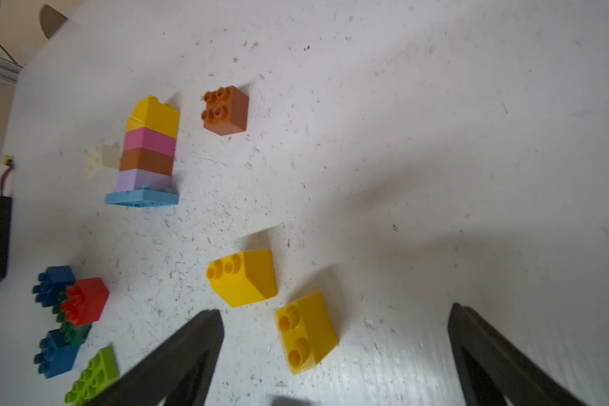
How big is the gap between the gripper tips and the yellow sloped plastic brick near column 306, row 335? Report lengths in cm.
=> 4.1
